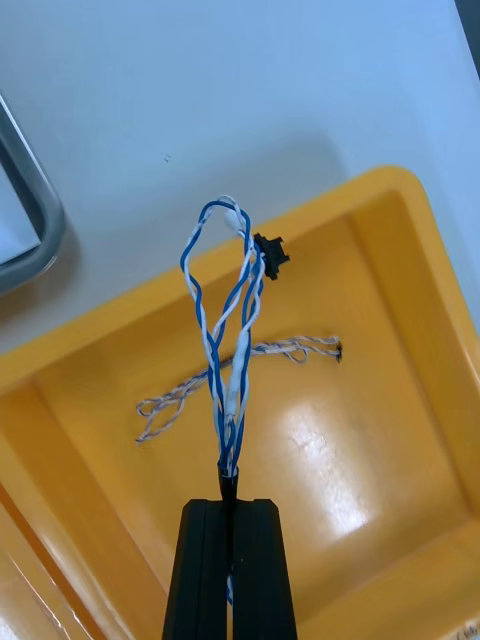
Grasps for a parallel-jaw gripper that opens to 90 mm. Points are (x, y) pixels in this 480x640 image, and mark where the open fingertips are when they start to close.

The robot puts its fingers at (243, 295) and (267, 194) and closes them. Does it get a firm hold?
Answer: Yes

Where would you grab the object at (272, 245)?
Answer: [[253, 295], [271, 196]]

